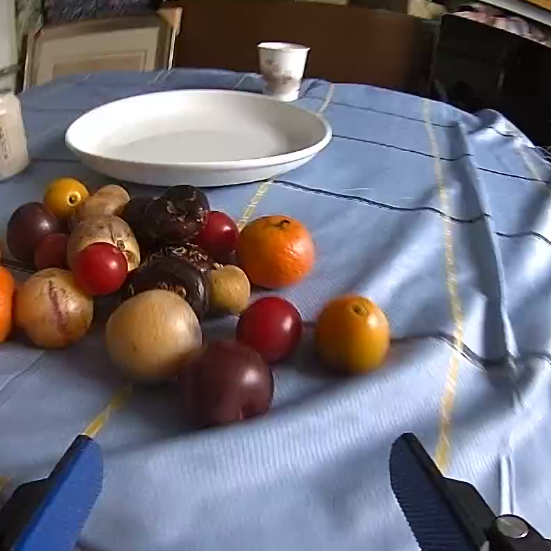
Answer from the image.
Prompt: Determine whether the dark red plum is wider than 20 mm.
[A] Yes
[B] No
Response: A

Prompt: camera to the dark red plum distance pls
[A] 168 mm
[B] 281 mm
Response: A

